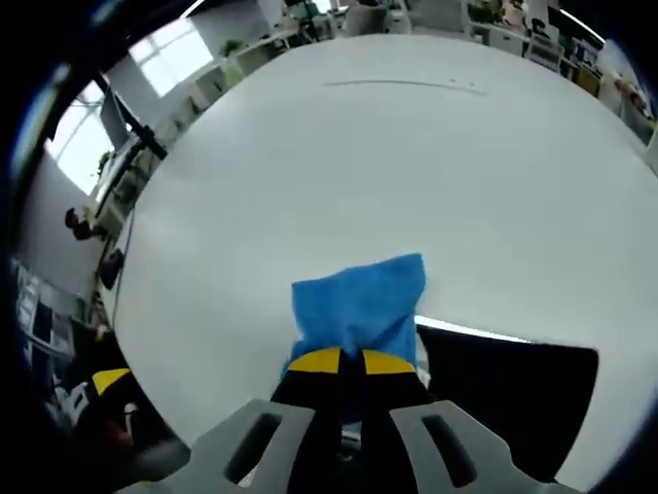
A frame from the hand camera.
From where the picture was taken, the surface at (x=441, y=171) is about 7.0 inches away.
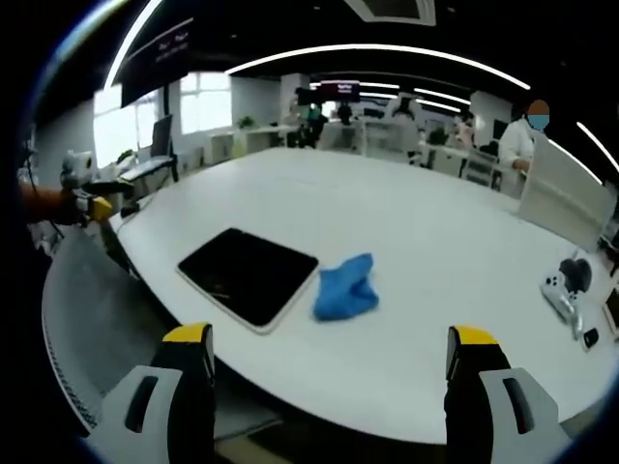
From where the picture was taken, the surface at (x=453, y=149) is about 107.3 inches away.
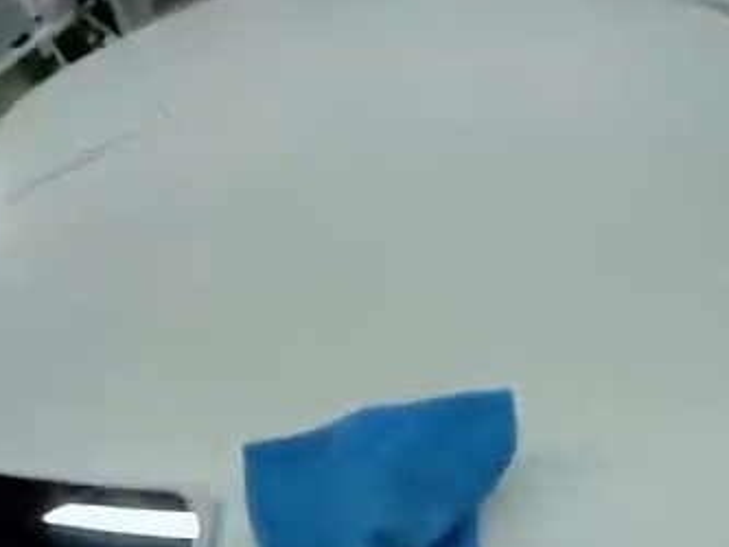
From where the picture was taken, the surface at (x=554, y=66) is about 13.6 inches away.
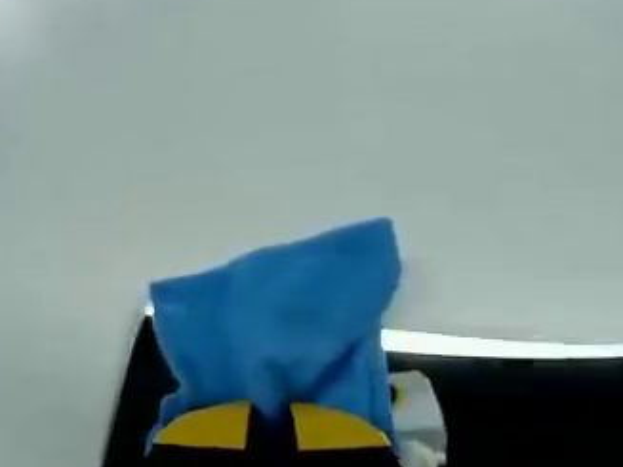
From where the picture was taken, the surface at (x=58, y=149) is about 8.4 inches away.
